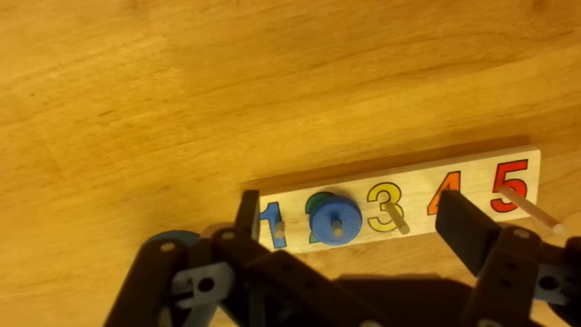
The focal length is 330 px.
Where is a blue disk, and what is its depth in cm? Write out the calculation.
Pixel: (324, 221)
Endpoints: (308, 214), (361, 224)
Span in the image = √((361 − 308)² + (224 − 214)²) = 54 px
True span ≈ 3.9 cm
Depth = focal length × true span / span in the image = 330 × 3.9 / 54 = 23.8 cm
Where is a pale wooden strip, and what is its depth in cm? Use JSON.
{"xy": [415, 181], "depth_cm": 23.9}
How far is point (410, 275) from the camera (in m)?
0.281
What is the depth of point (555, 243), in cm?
27.3
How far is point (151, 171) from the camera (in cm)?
24.3
